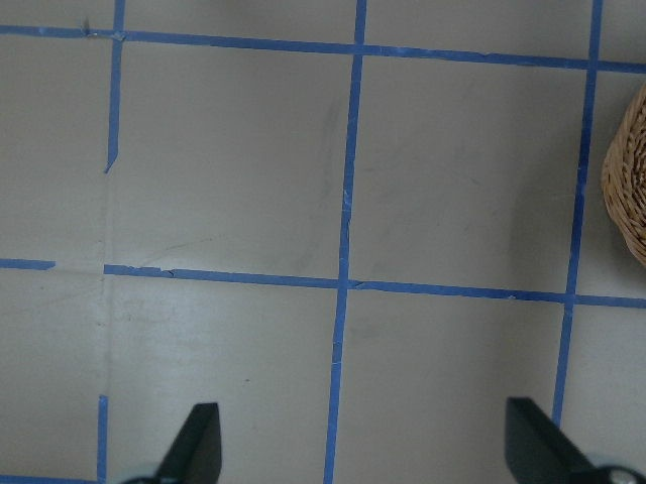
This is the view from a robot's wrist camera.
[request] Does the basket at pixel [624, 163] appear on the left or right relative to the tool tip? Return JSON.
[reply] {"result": "right"}
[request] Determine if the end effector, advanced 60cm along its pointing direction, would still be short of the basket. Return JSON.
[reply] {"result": false}
